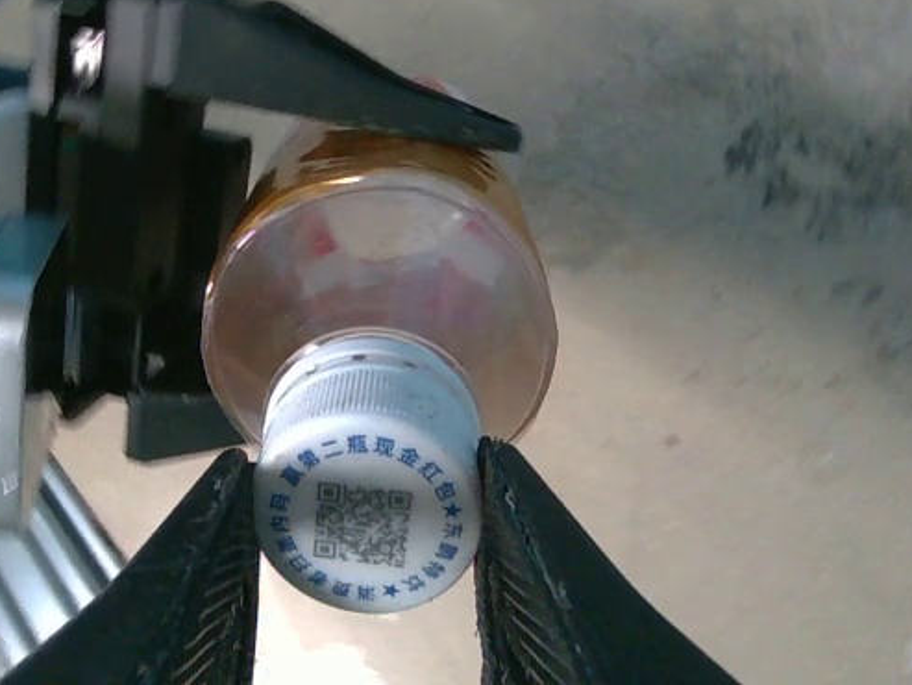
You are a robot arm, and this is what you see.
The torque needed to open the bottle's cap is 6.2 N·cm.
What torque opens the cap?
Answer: Opening the cap takes a torque of 6.2 N·cm.
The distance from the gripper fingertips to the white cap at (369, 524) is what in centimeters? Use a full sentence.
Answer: The white cap at (369, 524) is located 0.8cm from the end effector's fingertips.
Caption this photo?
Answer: Black gripper jaws close around the capped top of a bottle, seen from above.
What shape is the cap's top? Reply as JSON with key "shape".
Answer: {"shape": "round"}
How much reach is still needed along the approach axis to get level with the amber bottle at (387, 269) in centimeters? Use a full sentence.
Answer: Projected onto the approach axis, the distance from the fingertips to the amber bottle at (387, 269) comes to 4.1cm.
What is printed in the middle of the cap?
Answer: A QR code is printed in the middle of the cap.
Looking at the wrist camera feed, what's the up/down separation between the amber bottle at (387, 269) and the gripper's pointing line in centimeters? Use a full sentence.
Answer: In the gripper's frame, the amber bottle at (387, 269) sits relative to its pointing line, up or down, at 0.9cm up.
